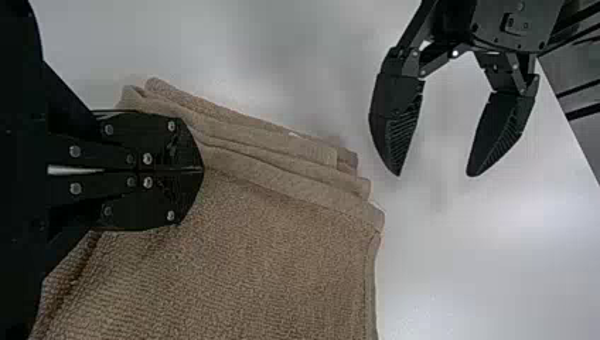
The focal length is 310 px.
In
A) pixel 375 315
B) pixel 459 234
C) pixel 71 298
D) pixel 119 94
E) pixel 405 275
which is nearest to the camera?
pixel 71 298

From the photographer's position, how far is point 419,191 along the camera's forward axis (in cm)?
30.4

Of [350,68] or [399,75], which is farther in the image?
[350,68]

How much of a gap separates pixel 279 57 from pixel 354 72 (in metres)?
0.08

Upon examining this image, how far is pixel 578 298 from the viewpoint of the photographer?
1.263 ft

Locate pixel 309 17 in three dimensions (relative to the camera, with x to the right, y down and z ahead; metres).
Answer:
(0.004, -0.143, 0.291)

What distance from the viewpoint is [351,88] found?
295 mm

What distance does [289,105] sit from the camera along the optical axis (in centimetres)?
25.9

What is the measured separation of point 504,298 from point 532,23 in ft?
0.89

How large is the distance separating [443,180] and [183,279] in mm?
266

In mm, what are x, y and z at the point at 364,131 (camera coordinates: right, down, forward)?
(56, -36, 290)

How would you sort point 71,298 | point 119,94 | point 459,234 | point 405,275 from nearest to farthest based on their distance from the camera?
point 71,298 → point 119,94 → point 405,275 → point 459,234

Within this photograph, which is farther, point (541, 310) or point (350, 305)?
point (541, 310)

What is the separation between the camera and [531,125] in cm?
43.4

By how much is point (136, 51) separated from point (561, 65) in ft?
10.67

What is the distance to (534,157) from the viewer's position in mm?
417

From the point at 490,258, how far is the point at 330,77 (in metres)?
0.26

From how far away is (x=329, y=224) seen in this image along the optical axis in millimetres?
237

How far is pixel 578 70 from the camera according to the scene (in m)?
2.60

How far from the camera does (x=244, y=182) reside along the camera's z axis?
22.0 centimetres

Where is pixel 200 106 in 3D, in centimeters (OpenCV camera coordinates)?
(-7.4, -4.4, 21.8)

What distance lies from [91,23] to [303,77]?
6.22 inches

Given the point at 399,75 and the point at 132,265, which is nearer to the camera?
the point at 132,265
